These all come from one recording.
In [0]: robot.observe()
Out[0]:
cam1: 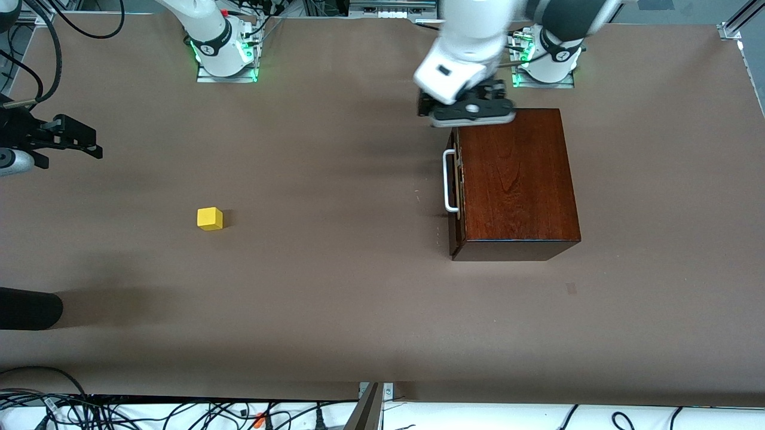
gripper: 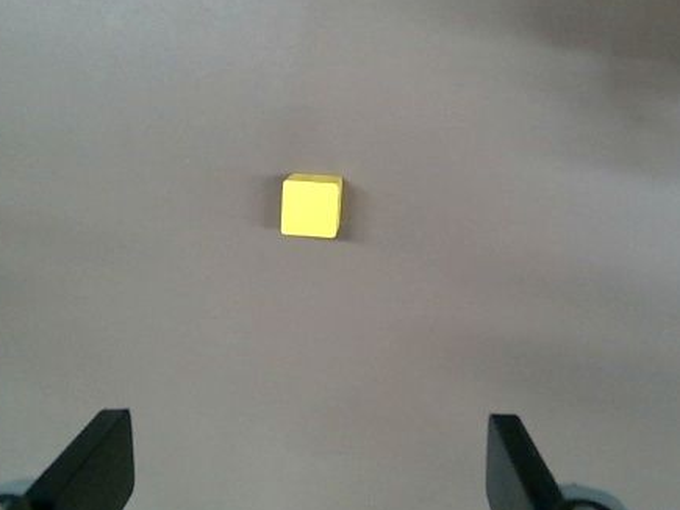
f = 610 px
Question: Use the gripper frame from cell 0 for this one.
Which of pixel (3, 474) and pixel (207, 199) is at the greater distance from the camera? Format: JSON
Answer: {"result": "pixel (3, 474)"}

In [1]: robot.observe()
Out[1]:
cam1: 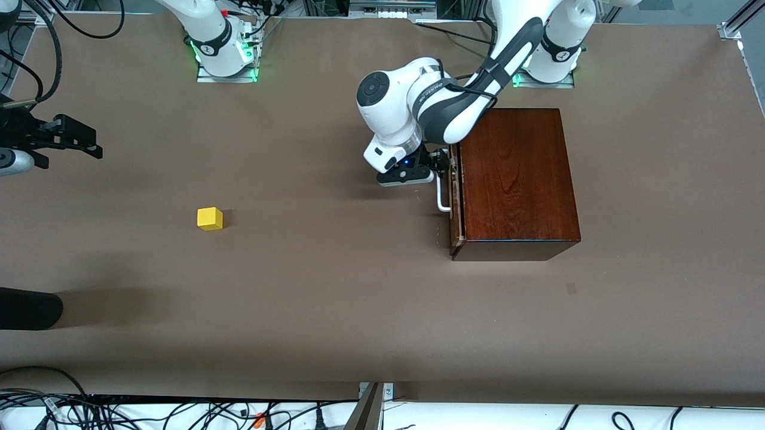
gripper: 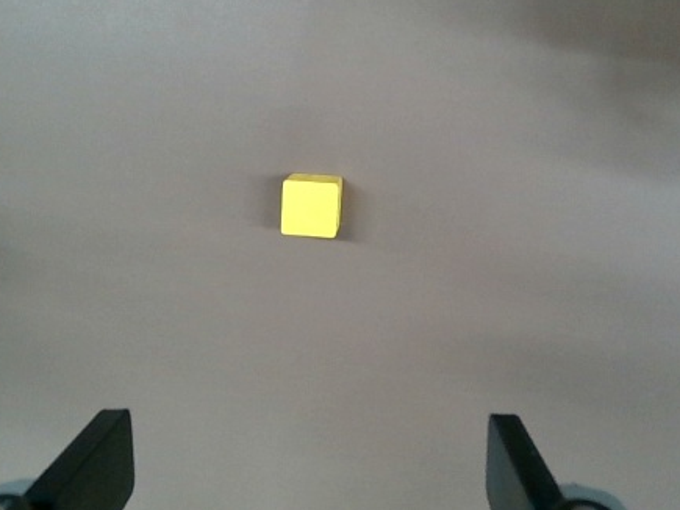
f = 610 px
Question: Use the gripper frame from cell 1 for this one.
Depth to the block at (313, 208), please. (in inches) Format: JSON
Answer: {"result_in": 21.1}

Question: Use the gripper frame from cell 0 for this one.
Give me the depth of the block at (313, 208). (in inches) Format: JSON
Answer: {"result_in": 21.1}

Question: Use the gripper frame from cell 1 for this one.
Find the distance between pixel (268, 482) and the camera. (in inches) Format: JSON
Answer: {"result_in": 26.5}

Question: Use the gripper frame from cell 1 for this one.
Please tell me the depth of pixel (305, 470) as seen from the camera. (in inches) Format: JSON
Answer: {"result_in": 26.2}

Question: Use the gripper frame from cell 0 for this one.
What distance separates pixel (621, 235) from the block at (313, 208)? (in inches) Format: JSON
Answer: {"result_in": 11.7}

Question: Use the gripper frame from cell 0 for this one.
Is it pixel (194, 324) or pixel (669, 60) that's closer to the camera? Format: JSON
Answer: {"result": "pixel (669, 60)"}

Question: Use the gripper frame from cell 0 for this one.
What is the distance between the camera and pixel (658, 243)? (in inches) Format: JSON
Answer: {"result_in": 22.6}

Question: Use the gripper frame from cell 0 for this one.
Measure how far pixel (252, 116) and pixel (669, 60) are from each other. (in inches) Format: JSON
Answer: {"result_in": 15.3}

